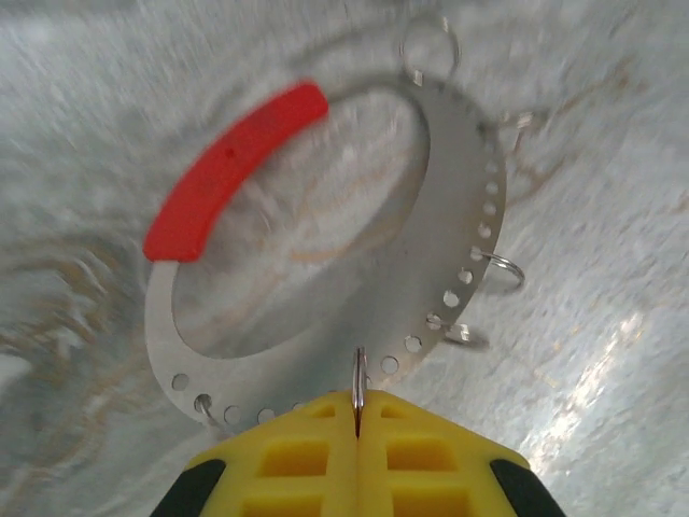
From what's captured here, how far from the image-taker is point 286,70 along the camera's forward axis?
6.11 inches

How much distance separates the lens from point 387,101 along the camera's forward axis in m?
0.152

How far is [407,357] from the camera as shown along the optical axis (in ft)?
0.441

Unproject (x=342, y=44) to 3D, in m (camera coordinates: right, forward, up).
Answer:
(-0.003, 0.157, 0.080)

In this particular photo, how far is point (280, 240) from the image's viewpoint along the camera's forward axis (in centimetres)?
14.3

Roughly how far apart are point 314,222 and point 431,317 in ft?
0.164

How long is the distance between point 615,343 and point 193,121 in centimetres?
16.2

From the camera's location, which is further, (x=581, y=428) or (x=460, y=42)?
(x=460, y=42)

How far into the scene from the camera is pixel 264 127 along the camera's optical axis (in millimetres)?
144

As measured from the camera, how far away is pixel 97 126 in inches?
6.01

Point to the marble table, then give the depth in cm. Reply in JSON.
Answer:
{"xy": [603, 409], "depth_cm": 13.1}

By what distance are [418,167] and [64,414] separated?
0.142 metres

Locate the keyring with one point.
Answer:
(521, 274)

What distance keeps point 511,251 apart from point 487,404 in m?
0.050

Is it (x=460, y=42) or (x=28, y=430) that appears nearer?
(x=28, y=430)

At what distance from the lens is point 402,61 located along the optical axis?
155 mm

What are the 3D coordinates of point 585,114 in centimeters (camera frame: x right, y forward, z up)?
(8.4, 14.9, 5.2)

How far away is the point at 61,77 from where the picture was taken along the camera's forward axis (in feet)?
0.514
